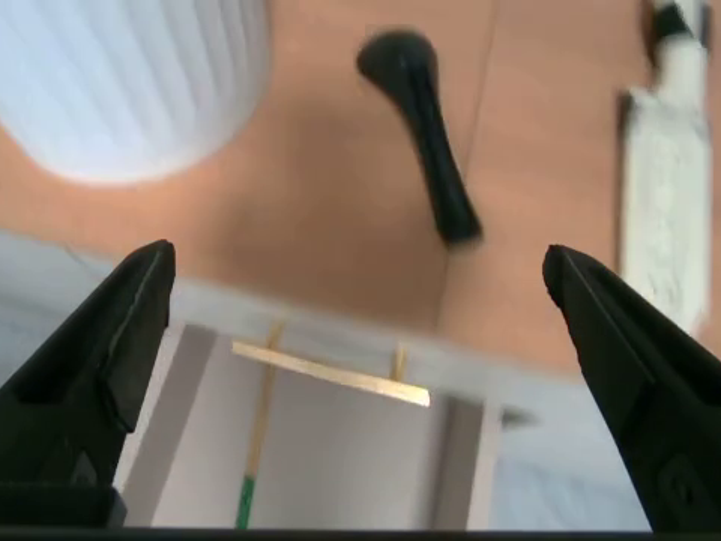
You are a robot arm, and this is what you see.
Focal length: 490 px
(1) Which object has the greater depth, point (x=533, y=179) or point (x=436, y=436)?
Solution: Point (x=436, y=436).
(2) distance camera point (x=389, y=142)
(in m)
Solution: 0.294 meters.
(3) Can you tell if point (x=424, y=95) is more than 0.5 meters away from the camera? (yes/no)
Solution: No.
